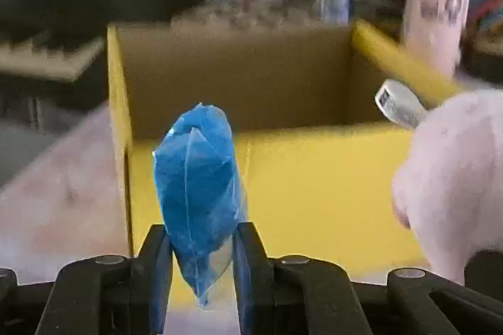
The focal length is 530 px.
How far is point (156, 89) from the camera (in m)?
0.47
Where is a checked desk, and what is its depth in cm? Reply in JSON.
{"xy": [63, 187], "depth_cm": 42.2}
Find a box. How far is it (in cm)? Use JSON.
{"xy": [311, 187], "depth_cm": 28.9}
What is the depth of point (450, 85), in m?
0.35
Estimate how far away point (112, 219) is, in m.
0.39
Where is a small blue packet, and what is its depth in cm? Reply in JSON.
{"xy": [199, 187], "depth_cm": 13.8}
